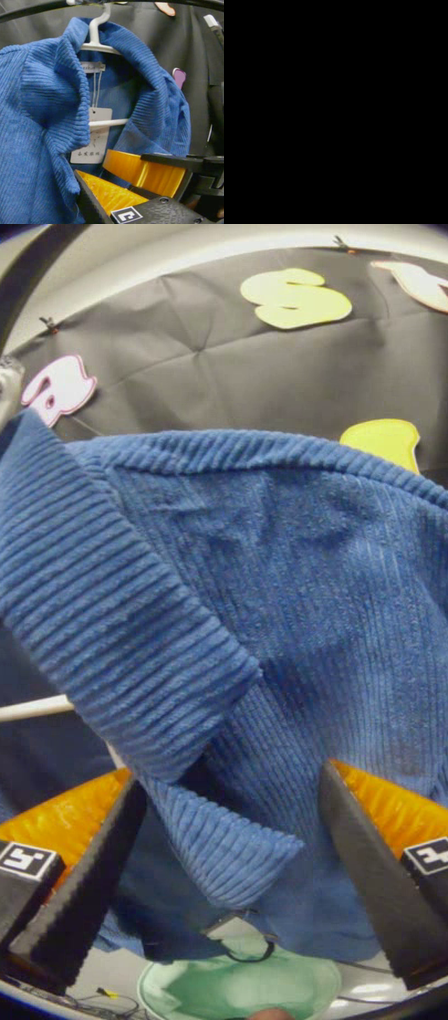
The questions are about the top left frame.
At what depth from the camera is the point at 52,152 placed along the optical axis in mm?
130

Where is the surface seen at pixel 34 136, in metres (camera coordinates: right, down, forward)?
(-0.064, 0.025, 0.132)

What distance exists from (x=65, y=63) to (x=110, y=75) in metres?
0.074

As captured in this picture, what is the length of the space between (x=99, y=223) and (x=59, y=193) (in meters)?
0.080

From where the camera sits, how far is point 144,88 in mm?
174

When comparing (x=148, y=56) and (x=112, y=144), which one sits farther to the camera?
(x=112, y=144)

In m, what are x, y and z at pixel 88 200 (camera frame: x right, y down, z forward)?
(-0.008, 0.066, 0.101)

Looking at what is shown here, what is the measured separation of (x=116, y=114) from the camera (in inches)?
8.00

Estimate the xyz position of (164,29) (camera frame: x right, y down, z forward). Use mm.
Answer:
(289, -394, 689)

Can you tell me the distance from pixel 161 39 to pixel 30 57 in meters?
0.708

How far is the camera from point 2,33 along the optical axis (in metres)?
0.426

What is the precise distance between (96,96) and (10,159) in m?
0.118

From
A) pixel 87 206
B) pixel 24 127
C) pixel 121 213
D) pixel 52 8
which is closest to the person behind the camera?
pixel 121 213

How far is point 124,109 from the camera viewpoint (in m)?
0.204

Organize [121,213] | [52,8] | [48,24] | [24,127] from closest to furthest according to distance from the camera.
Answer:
[121,213]
[24,127]
[52,8]
[48,24]

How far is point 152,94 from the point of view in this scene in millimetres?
167

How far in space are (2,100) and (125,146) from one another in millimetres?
139

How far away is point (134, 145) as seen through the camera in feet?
0.615

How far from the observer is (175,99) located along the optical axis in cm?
22.2

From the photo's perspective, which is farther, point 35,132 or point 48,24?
point 48,24

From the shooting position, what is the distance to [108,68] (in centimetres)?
19.3

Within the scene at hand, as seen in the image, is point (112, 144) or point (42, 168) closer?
point (42, 168)

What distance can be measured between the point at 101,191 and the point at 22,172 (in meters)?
0.071
